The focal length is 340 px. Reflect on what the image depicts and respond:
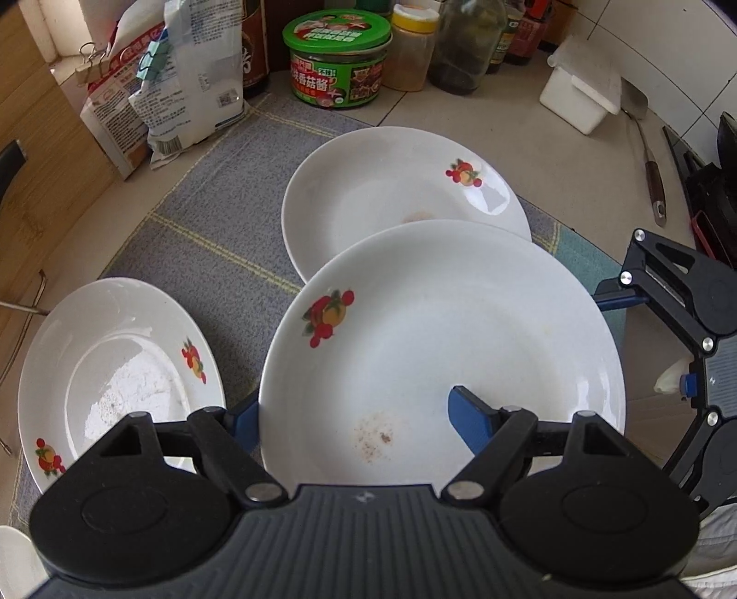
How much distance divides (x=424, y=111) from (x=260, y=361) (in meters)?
0.296

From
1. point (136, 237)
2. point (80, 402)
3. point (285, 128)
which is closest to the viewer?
point (80, 402)

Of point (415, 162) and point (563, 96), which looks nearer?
point (415, 162)

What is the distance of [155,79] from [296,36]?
0.133 meters

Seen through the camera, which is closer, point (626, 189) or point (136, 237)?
point (136, 237)

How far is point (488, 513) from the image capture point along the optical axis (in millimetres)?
52

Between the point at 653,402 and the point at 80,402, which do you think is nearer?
the point at 80,402

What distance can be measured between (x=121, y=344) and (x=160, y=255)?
0.251 feet

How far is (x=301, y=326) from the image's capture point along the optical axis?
0.138m

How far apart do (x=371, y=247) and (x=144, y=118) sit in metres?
0.236

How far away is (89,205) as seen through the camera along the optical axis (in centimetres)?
18.4

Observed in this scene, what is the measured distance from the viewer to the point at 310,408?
0.464ft

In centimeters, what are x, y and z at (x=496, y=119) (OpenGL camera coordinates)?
(15.2, 22.1, -33.4)

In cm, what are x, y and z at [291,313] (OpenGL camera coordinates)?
(-2.9, -0.2, -13.4)

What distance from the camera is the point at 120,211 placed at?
241mm

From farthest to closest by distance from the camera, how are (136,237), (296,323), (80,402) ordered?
(136,237) → (80,402) → (296,323)

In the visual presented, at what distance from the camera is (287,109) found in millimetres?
296

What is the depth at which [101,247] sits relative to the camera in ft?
0.746

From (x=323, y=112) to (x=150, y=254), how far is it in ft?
0.683

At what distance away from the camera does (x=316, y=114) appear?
29.6 centimetres

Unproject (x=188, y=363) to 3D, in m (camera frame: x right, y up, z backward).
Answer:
(-0.112, -0.034, -0.196)

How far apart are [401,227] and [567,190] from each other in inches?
10.77

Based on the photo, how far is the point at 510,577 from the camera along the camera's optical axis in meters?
0.036
